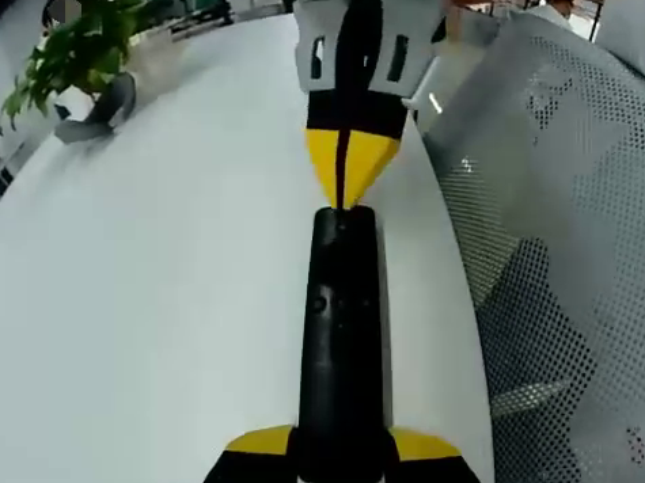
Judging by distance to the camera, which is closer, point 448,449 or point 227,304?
point 448,449

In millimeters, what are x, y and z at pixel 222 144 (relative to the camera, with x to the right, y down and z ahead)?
(-102, -101, 270)

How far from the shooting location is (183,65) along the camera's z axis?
1.502ft

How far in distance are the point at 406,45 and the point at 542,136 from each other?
0.421ft

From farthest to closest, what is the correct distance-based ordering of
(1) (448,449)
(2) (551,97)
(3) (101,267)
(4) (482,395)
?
(3) (101,267) → (2) (551,97) → (4) (482,395) → (1) (448,449)

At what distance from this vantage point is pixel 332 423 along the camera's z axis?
100 millimetres

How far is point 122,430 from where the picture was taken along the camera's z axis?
0.12 m

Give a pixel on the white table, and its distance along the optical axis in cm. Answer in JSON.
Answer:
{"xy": [141, 316], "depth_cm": 16.3}

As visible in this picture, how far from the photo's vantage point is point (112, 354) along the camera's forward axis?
5.80 inches

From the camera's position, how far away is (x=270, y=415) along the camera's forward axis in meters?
0.12

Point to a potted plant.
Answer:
(87,50)

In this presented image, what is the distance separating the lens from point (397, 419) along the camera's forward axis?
11.4 cm

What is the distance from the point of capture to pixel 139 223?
218 millimetres

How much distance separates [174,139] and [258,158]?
0.14 m

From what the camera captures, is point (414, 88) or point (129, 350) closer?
point (414, 88)

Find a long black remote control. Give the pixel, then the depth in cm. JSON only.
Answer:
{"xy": [341, 343], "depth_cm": 12.0}

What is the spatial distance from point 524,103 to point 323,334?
0.22 metres

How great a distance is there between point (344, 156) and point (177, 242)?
0.14m

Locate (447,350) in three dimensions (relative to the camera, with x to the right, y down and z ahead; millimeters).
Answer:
(65, 56, 132)

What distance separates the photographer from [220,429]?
0.389 ft
